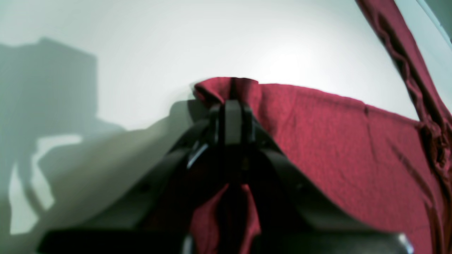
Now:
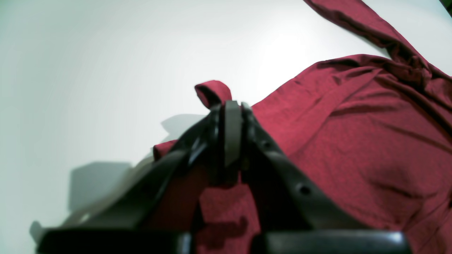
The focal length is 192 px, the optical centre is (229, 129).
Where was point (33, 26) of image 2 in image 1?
out of view
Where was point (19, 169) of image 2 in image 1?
out of view
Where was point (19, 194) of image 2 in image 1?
out of view
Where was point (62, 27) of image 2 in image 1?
out of view
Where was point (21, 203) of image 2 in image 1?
out of view
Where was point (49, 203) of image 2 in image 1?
out of view
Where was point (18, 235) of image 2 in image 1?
out of view
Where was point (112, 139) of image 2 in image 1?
out of view
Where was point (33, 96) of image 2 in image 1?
out of view
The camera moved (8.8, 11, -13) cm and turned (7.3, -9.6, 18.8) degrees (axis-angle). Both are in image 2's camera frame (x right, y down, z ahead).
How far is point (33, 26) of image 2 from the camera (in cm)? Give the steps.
Same point in image 1: out of view, so can't triangulate
Depth ≈ 21.1 cm
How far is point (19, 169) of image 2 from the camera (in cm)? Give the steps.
Same point in image 1: out of view, so can't triangulate
Depth ≈ 14.9 cm
